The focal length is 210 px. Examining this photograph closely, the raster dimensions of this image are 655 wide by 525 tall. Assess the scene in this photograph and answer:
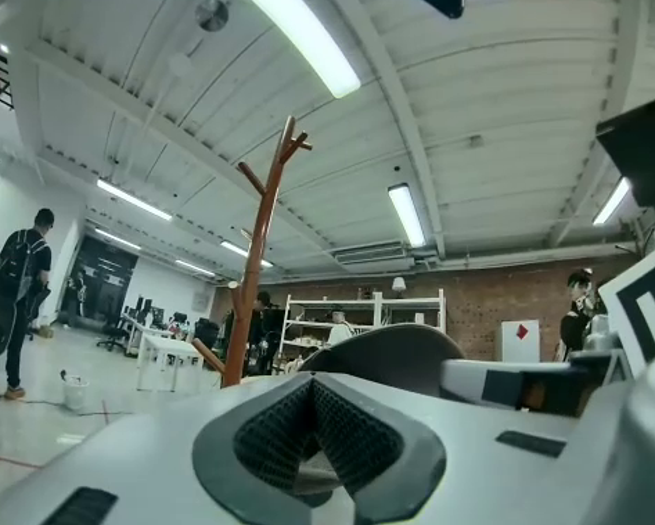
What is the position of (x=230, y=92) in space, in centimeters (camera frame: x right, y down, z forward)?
(-73.5, -138.7, 132.0)

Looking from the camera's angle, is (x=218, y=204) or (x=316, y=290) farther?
(x=316, y=290)

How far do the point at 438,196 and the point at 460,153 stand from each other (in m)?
0.62

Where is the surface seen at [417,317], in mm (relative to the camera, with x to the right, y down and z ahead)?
(1323, 792, 2903)

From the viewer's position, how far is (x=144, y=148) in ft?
5.77

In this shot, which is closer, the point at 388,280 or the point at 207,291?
the point at 388,280

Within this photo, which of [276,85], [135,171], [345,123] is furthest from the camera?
[135,171]

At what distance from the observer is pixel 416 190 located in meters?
2.21

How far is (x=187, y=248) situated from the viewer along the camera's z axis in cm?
434.6

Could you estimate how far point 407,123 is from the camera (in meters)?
1.34

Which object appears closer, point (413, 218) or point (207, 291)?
point (413, 218)

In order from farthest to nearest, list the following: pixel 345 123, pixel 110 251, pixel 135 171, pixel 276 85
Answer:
1. pixel 110 251
2. pixel 135 171
3. pixel 345 123
4. pixel 276 85

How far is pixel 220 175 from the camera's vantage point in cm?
198.5

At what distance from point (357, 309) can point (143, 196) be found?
4.20 m

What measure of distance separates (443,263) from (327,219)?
1918mm

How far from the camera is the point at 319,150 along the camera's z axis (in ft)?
6.17

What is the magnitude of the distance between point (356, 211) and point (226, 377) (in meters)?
2.63

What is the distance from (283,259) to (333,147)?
283.0cm

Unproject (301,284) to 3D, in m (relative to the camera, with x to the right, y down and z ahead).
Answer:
(-0.576, 0.489, 4.552)

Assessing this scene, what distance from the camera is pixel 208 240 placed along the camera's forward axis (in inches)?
144.16

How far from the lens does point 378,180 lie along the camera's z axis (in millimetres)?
2160

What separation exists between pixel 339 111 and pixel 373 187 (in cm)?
95.4

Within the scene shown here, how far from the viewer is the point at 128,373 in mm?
2092
